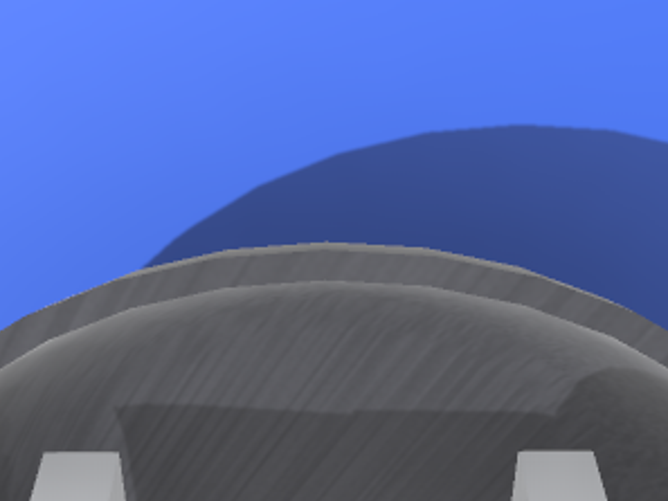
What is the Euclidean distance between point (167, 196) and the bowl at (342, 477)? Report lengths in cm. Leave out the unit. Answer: 4.0
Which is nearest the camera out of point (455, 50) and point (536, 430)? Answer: point (455, 50)
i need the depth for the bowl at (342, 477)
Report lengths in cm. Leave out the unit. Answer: 12.3
